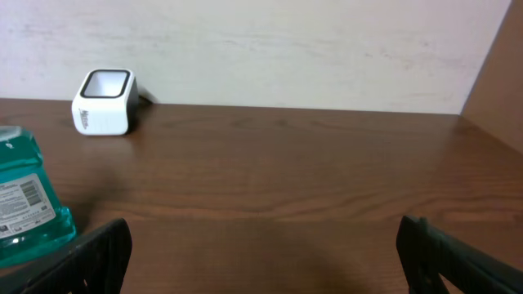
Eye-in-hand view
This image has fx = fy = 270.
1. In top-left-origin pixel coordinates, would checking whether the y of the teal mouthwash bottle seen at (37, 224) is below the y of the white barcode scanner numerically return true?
no
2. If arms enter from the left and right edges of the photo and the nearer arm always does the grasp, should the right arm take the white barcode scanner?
no
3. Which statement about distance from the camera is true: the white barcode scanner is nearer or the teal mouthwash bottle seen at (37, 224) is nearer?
the teal mouthwash bottle is nearer
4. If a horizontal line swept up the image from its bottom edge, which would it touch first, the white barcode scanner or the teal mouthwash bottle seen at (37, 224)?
the teal mouthwash bottle
